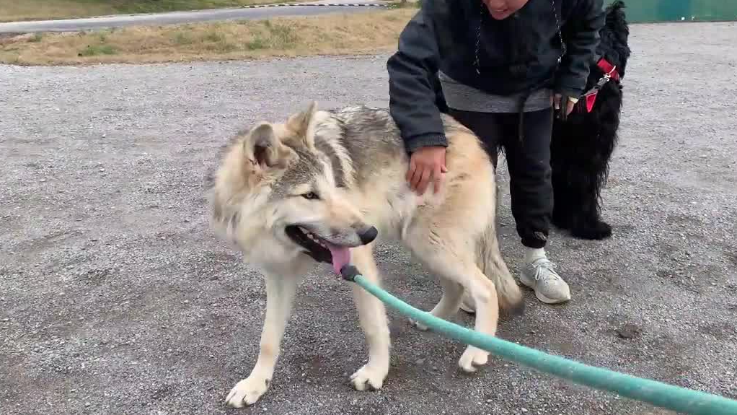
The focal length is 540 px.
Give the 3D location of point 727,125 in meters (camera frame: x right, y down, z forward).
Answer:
(4.85, -1.11, 7.10)

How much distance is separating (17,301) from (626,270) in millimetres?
4078

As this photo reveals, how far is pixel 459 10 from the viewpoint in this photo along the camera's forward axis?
2.97 metres

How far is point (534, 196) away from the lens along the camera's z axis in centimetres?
341

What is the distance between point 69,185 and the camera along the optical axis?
569 centimetres

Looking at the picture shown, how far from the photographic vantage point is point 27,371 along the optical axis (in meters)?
2.91

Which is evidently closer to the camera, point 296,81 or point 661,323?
point 661,323

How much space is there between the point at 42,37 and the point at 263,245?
18.3 m

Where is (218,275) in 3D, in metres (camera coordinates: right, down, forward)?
(-1.06, 0.48, 3.89)

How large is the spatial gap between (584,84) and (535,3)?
62cm

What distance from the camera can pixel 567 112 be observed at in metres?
3.29

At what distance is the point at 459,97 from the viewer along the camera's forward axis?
338 cm

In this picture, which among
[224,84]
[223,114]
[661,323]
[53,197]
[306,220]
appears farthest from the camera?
[224,84]

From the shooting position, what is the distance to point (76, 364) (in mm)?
2960

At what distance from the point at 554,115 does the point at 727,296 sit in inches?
64.3

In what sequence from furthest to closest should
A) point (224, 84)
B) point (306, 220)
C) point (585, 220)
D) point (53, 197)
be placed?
point (224, 84) → point (53, 197) → point (585, 220) → point (306, 220)

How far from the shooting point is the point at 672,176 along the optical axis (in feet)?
17.9

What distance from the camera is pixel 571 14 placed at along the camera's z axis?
121 inches

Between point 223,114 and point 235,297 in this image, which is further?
point 223,114

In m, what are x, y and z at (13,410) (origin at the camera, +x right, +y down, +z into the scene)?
(-1.66, 0.95, 2.62)

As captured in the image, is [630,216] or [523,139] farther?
[630,216]

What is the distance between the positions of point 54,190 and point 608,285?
5158mm

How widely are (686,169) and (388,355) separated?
14.8 ft
